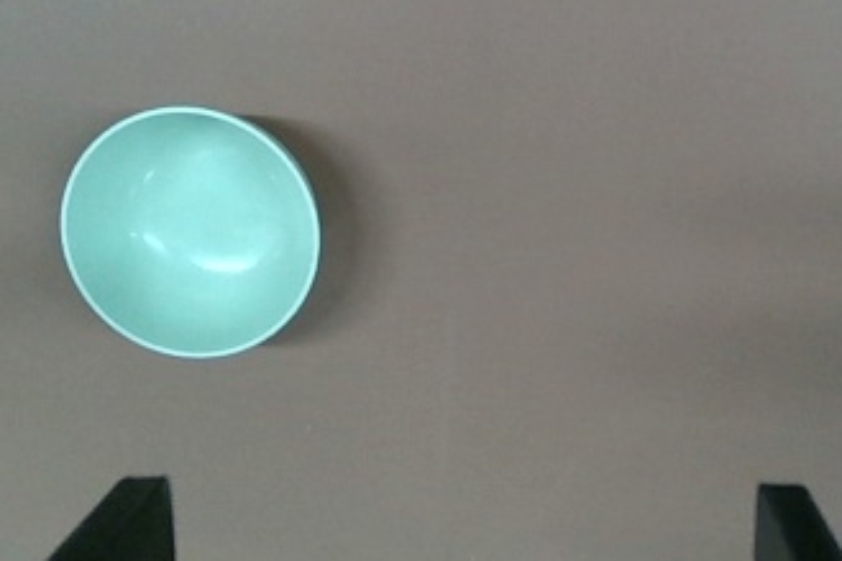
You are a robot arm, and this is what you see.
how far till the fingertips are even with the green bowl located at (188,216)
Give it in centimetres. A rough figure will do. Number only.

40

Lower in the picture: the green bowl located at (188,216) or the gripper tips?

the gripper tips

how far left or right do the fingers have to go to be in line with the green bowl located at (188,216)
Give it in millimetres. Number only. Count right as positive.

-185

